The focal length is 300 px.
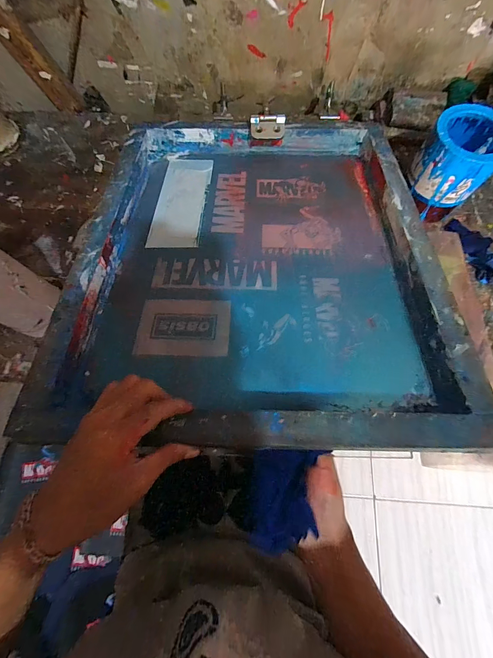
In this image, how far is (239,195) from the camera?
1.624 ft

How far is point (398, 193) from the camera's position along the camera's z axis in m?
0.440

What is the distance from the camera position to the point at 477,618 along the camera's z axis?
36.11 inches

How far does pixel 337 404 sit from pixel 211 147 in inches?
20.05

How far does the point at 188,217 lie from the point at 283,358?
10.84 inches

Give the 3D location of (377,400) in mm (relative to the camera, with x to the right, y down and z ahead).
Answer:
(140, 75, 329)

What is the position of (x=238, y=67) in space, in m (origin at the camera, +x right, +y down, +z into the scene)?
(-0.016, -0.511, 0.560)

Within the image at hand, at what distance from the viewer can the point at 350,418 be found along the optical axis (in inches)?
11.19

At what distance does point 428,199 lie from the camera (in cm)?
48.6

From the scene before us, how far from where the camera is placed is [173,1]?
47.1cm

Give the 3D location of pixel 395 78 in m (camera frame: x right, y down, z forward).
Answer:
(0.291, -0.493, 0.570)

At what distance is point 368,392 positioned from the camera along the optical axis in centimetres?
33.3

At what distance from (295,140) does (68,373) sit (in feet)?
1.762

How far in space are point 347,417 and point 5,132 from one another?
0.799 metres

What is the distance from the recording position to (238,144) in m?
0.550

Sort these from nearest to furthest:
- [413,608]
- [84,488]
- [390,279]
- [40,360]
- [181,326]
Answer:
1. [84,488]
2. [40,360]
3. [181,326]
4. [390,279]
5. [413,608]

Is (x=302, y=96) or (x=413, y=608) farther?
(x=413, y=608)

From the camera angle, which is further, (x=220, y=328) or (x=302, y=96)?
(x=302, y=96)

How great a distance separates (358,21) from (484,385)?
0.604 m

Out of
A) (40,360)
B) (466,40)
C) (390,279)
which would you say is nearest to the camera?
(40,360)

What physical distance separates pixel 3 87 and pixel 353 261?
0.838 metres

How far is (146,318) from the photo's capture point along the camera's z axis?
373 millimetres

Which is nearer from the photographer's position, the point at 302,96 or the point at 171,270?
the point at 171,270
